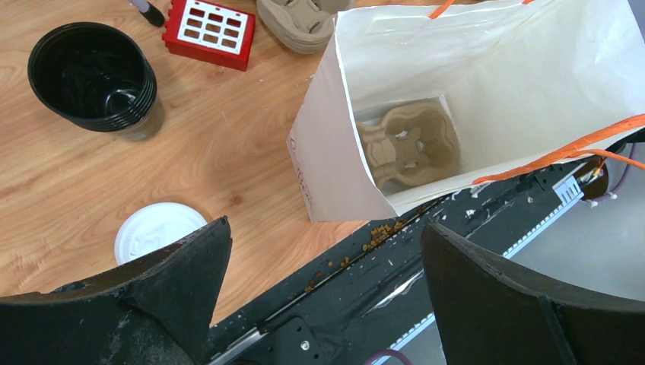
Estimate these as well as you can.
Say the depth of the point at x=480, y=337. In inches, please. 3.6 inches.
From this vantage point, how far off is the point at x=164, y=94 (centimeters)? 40.5 centimeters.
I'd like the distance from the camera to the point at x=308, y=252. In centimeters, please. 42.3 centimeters.
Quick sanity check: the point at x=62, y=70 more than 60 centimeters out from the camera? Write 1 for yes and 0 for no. 0
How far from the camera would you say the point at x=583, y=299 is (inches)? 2.5 inches.
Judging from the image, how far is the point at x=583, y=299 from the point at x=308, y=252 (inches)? 14.6 inches.
